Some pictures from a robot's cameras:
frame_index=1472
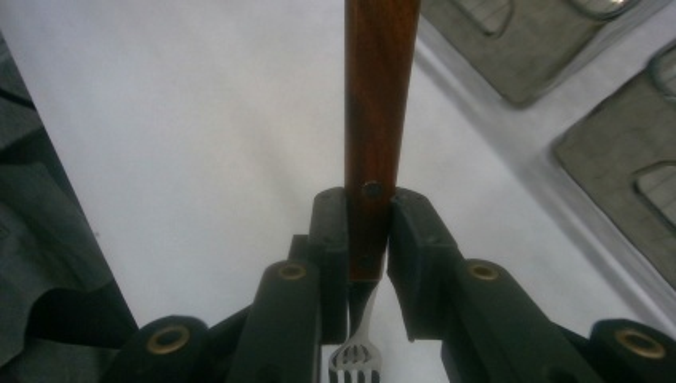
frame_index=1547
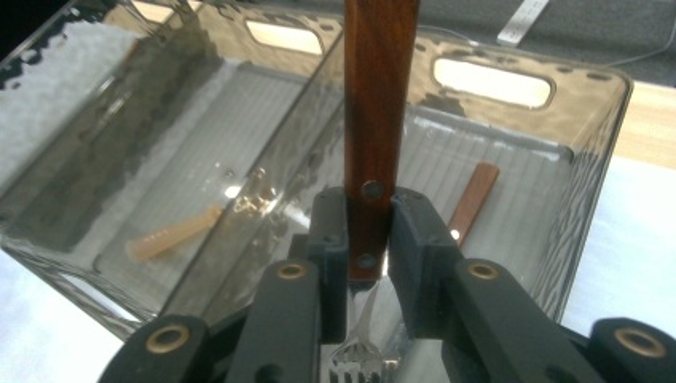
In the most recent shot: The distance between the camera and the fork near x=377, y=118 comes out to 0.079m.
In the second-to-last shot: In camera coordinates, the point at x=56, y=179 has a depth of 0.290m.
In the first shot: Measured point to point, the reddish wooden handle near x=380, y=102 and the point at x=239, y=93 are 0.173m apart.
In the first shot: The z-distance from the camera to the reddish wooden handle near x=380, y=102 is 0.071m.
